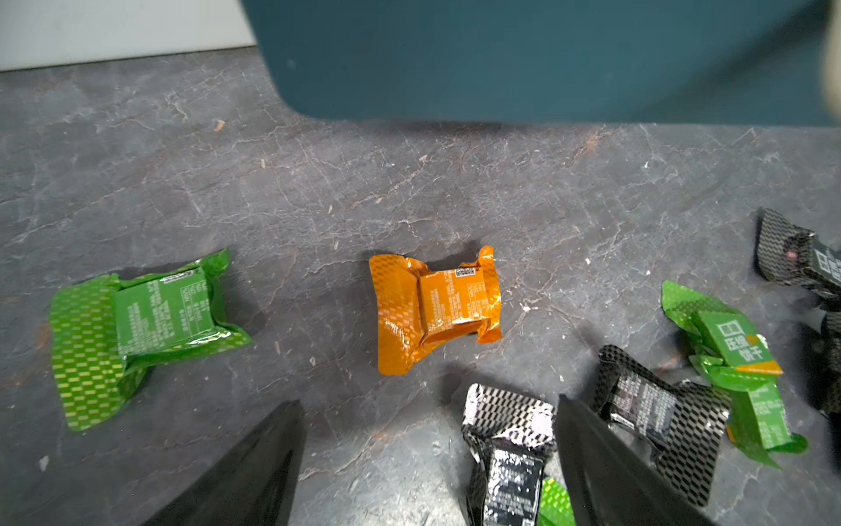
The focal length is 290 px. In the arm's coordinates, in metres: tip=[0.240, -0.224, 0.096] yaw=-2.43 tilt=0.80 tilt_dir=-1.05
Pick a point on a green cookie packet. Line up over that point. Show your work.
Green cookie packet: pixel (150, 320)
Going straight down, the gripper lands at: (397, 391)
Offset right in the picture: about -0.129 m
Offset up in the picture: about 0.036 m
Picture right, in the arm's axes = (cos(yaw), sin(yaw)) = (cos(-2.43), sin(-2.43)) = (-0.757, -0.653)
Picture up, in the arm's axes = (-sin(yaw), cos(yaw)) = (0.653, -0.757)
Move = offset right * picture right + offset up * picture up = -0.129 * (-0.757, -0.653) + 0.036 * (0.653, -0.757) = (0.121, 0.057) m
Goal = tip + move = (0.240, -0.224) + (0.121, 0.057) = (0.361, -0.167) m
Distance to move = sqrt(0.121^2 + 0.057^2) = 0.134 m
Lined up before moving (within 0.02 m)? 0.134 >= 0.02, so no
